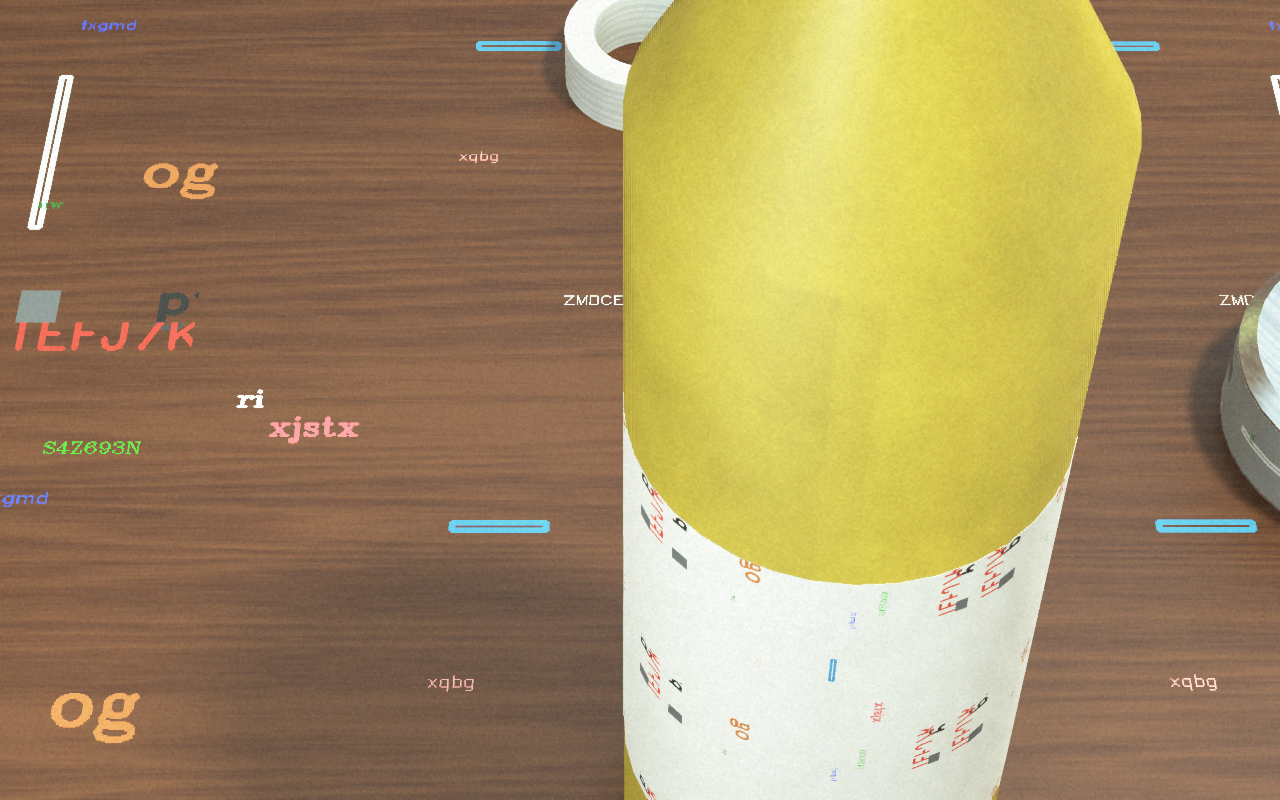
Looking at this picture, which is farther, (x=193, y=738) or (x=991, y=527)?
(x=193, y=738)

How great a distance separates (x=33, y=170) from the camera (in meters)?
0.738

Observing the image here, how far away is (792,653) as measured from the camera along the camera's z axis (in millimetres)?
473

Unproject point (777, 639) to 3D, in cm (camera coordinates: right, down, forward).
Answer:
(2.6, 4.5, 47.1)

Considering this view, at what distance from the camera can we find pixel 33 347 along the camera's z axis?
69.4 cm

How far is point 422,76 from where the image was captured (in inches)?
30.12

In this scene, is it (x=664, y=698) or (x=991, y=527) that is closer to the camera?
(x=991, y=527)

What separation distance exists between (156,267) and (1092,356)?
1.145 ft

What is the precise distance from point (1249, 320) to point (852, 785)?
21.6 cm

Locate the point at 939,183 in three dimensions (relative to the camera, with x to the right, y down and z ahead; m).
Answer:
(0.047, -0.034, 0.387)

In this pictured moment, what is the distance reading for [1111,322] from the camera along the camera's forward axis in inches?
27.62

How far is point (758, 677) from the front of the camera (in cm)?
48.4

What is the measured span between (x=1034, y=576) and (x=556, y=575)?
189mm

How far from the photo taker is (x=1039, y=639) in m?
0.633

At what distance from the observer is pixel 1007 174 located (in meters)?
0.390

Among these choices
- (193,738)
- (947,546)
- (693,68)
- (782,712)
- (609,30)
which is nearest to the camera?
(693,68)

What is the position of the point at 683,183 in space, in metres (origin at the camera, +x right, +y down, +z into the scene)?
(0.007, -0.035, 0.403)

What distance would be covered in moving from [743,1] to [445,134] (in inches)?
14.42

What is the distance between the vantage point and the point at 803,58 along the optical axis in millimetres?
383

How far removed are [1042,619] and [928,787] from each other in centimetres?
12.9

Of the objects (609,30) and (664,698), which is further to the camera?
(609,30)

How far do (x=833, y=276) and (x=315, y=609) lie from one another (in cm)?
27.9

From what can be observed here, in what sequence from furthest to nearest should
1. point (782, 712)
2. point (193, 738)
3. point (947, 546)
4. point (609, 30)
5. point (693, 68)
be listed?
point (609, 30) > point (193, 738) > point (782, 712) > point (947, 546) > point (693, 68)
